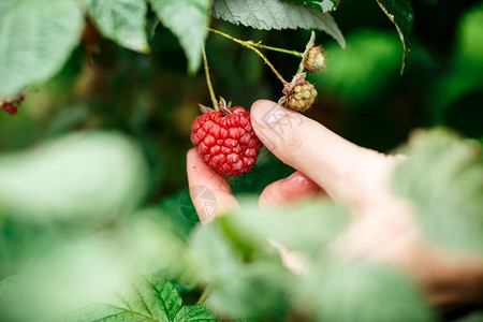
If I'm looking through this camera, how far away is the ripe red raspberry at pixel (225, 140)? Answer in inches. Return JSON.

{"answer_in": 6.7}

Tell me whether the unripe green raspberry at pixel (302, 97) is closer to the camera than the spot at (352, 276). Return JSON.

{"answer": false}

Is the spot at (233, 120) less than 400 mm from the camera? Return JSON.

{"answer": true}

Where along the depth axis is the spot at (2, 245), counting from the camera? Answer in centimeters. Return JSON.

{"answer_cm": 11.8}

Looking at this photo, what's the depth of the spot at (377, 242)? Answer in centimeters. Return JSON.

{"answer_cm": 12.0}

